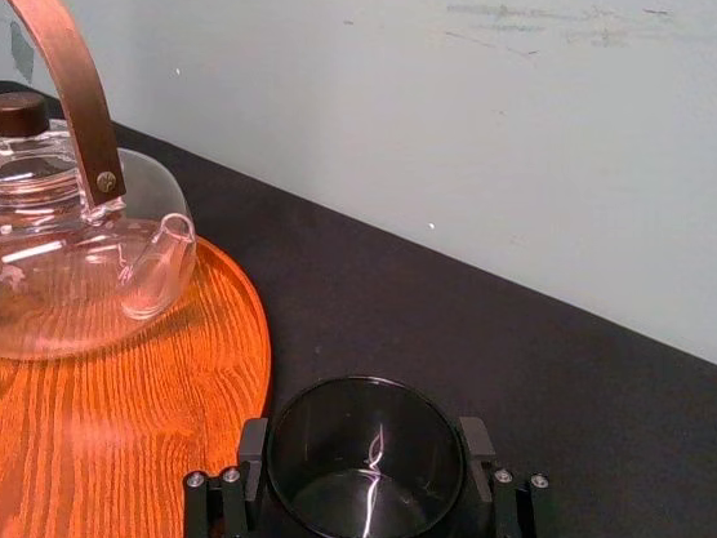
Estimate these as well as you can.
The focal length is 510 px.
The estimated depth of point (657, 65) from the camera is 26.9 cm.
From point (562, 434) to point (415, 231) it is 19.8 cm.
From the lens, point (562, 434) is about 25.2 cm away.
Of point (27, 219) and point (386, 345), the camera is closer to point (27, 219).
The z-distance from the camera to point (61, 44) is 20.8 cm.
